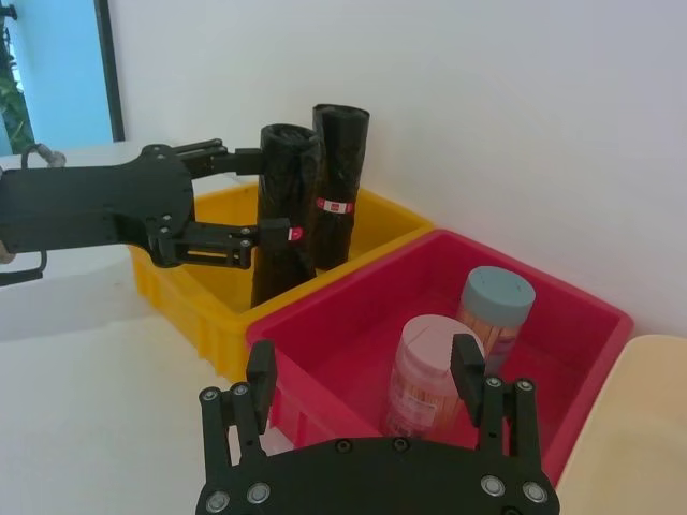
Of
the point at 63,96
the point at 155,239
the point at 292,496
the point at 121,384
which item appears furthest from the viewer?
the point at 63,96

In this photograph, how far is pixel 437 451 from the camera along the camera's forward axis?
0.350ft

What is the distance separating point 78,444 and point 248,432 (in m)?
0.20

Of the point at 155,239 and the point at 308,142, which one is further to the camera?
the point at 308,142

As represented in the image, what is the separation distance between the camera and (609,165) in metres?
0.31

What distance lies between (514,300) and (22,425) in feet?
1.07

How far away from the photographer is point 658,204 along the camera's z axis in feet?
0.96

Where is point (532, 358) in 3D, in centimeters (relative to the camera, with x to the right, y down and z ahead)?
(15.7, 8.5, 35.3)

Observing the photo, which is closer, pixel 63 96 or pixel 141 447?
pixel 141 447

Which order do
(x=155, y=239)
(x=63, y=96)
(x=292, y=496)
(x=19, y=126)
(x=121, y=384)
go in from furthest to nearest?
(x=19, y=126), (x=63, y=96), (x=121, y=384), (x=155, y=239), (x=292, y=496)

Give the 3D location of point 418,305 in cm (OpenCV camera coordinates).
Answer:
(6.9, 4.6, 40.4)

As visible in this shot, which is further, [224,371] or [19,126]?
[19,126]

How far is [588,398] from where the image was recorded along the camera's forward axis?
0.24 m

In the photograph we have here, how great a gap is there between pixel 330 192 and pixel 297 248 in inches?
3.57

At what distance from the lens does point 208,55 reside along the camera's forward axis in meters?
0.57

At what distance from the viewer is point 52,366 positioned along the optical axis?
29.6cm

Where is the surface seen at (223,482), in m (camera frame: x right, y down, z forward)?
(-0.029, 0.054, 0.100)

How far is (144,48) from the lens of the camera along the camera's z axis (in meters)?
0.69

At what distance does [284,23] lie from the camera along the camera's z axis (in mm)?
467

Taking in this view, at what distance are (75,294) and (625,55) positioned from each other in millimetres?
456

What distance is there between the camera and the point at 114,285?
0.37 meters

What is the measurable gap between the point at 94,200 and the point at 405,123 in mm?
289
